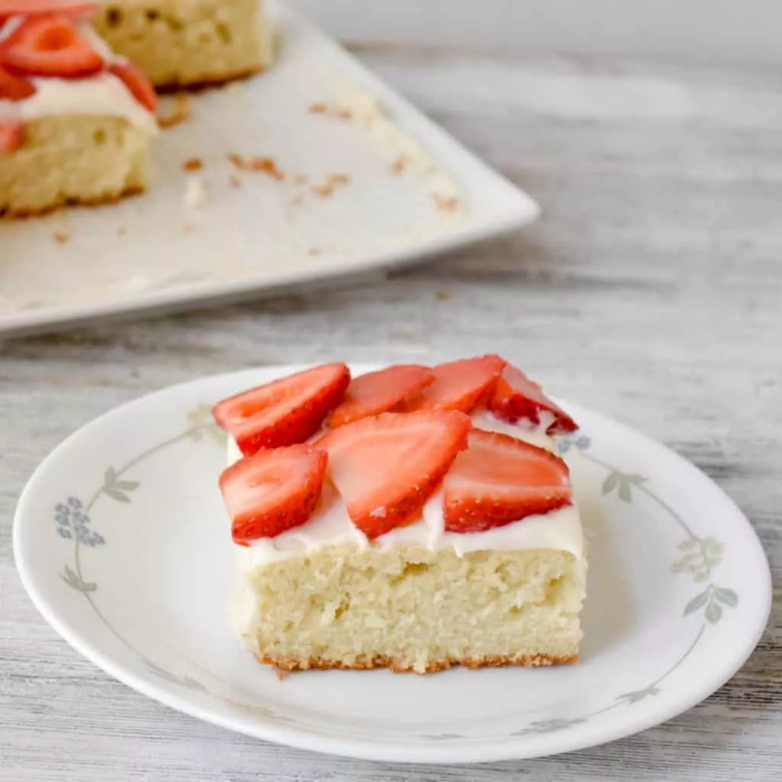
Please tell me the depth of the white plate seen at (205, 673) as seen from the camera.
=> 43.4 cm.
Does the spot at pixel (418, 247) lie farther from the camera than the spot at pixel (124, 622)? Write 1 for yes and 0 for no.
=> 1
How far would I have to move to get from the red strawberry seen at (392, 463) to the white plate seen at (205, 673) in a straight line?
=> 6.2 cm.
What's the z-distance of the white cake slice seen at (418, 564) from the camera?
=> 44.4 cm.
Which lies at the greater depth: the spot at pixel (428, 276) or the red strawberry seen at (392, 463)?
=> The spot at pixel (428, 276).
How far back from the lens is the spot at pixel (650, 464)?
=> 50.3 cm.
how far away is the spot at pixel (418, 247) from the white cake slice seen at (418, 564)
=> 20.2 cm.
